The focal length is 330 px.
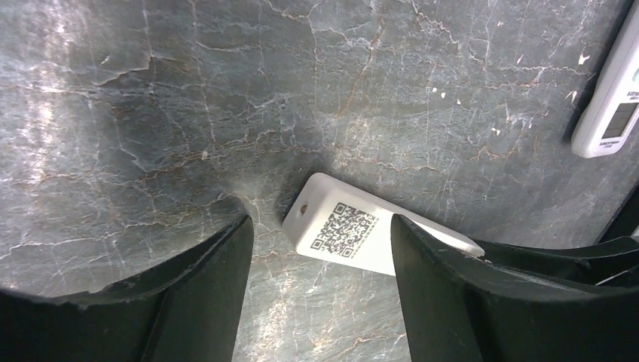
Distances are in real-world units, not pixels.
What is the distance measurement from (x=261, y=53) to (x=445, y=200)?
0.150m

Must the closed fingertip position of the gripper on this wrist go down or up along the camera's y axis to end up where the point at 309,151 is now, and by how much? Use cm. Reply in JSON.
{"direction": "up", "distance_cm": 3.3}

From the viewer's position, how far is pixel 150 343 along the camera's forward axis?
0.062 m

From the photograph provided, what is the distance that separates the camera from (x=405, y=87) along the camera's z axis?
15.6 cm

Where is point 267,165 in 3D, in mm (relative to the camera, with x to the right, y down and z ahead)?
(-25, -7, 142)

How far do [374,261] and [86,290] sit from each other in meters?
0.129

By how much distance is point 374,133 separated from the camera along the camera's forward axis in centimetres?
16.1

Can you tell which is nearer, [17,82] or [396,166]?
[17,82]

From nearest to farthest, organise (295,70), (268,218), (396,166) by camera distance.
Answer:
(295,70) → (268,218) → (396,166)

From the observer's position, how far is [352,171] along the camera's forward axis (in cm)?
16.6

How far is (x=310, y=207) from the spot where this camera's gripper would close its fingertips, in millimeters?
10

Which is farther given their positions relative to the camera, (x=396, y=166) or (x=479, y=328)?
(x=396, y=166)

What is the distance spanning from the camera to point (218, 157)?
5.16 inches

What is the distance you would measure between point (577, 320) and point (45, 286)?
164 mm

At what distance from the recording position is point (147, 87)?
10.9 cm

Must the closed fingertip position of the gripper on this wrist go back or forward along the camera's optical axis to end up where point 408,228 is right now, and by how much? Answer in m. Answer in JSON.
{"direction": "back", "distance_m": 0.028}

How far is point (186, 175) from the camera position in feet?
0.422

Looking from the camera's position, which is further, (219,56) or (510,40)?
(510,40)

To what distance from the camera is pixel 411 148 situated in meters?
0.177

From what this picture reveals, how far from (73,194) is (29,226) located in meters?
0.018

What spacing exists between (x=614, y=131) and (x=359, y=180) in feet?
0.654

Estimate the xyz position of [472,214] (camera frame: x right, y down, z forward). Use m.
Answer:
(0.107, 0.023, 0.234)

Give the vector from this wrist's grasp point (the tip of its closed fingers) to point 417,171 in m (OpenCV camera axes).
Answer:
(0.056, -0.025, 0.038)

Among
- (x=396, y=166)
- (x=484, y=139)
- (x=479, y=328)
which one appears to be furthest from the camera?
(x=484, y=139)

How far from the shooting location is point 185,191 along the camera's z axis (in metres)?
0.131

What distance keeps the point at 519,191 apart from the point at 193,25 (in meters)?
0.247

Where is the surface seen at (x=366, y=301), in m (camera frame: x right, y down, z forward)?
(0.029, 0.082, 0.224)
